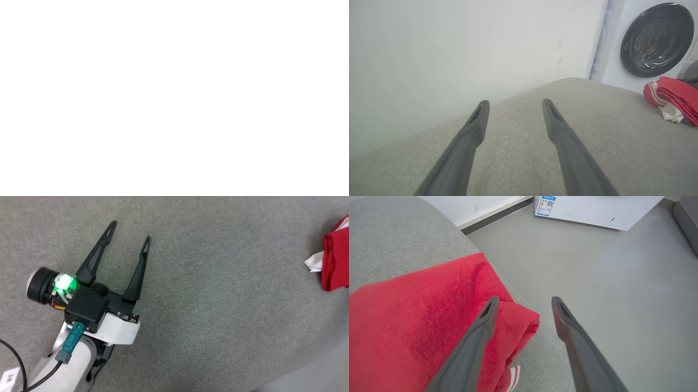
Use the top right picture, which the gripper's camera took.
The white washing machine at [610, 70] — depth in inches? 40.4 in
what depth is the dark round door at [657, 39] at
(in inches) 33.6 in
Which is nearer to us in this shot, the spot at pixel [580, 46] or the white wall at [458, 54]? The white wall at [458, 54]
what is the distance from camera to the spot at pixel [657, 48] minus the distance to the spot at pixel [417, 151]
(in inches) 26.5 in
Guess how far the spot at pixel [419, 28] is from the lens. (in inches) 11.9 in
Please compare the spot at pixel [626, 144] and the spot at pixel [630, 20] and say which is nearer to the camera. The spot at pixel [626, 144]
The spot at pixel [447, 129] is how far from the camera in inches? 9.9 in
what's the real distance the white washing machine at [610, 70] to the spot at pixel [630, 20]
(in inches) 14.1 in
